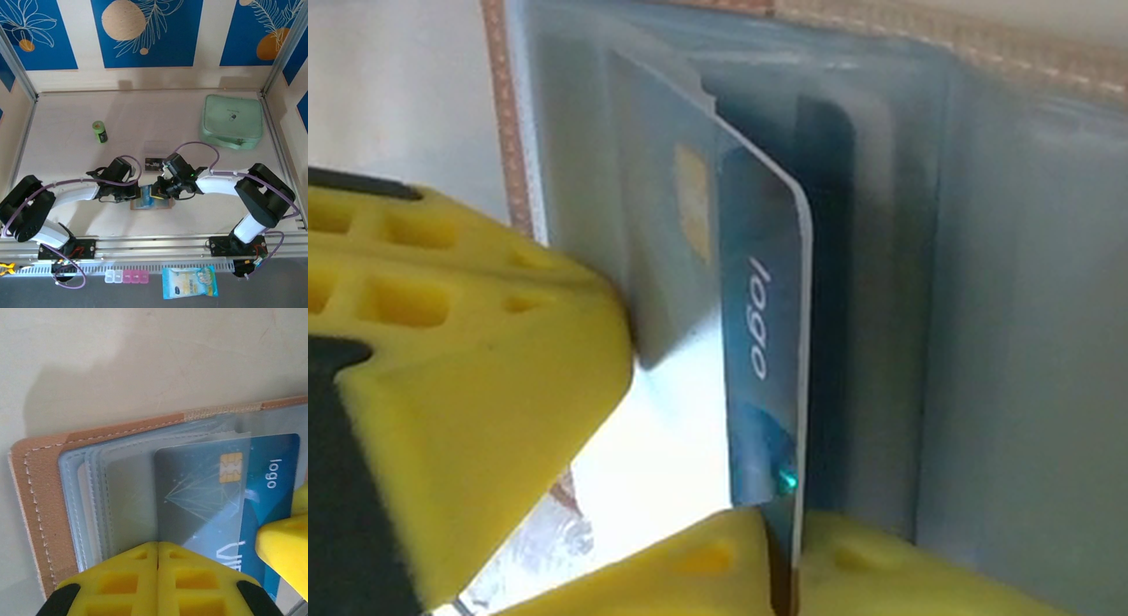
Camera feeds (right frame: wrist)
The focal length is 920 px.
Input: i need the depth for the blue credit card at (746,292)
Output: 95 mm.
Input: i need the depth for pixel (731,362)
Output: 100 mm.
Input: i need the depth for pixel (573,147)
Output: 129 mm.
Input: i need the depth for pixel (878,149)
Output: 90 mm.
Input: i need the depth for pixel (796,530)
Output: 83 mm.
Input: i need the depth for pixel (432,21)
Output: 164 mm.
